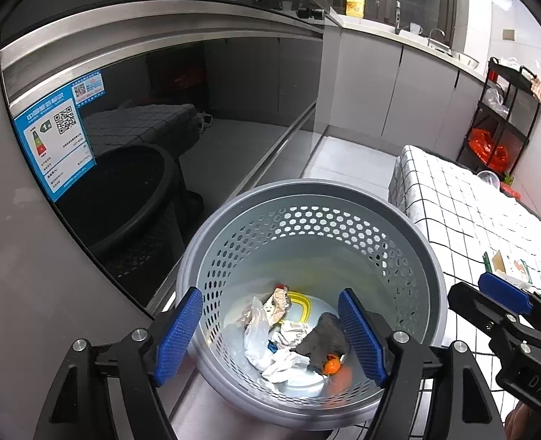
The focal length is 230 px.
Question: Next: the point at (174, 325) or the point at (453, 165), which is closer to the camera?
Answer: the point at (174, 325)

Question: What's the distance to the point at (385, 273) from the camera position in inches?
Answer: 10.7 inches

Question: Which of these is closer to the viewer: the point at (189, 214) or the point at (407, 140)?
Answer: the point at (189, 214)

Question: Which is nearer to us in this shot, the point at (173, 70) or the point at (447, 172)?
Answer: the point at (173, 70)

